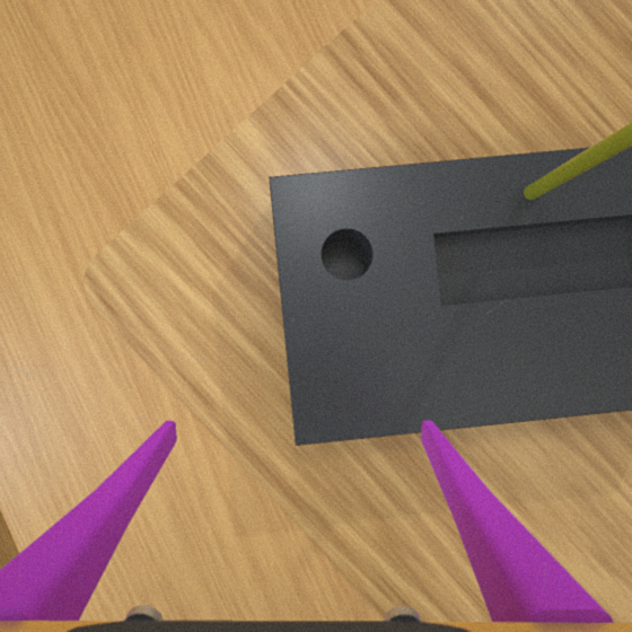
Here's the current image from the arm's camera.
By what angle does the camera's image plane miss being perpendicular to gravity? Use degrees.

1 degree.

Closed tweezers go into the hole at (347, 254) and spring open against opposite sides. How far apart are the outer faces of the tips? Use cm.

2 cm.

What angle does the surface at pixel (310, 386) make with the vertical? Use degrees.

90 degrees.

